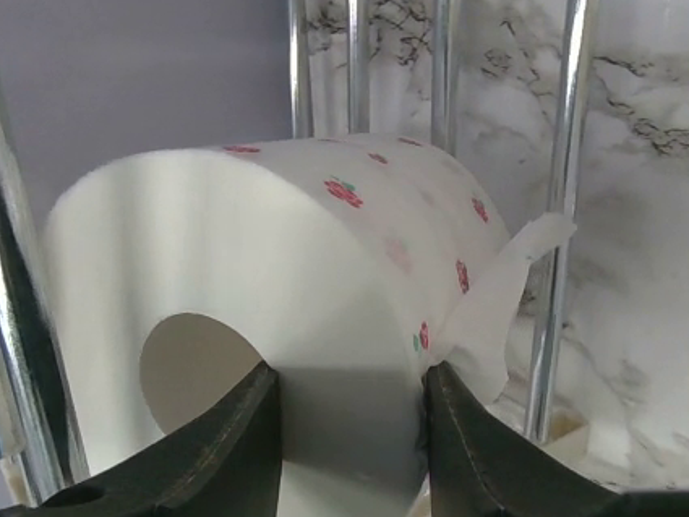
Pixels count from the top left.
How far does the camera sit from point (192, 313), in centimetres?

14.7 centimetres

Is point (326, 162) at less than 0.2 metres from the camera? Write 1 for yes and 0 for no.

1

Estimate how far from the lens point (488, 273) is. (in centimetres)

17.3 centimetres

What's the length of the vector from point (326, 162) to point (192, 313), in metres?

0.046 metres

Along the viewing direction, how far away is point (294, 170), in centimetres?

13.2 centimetres

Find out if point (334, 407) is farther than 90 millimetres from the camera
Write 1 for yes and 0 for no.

1

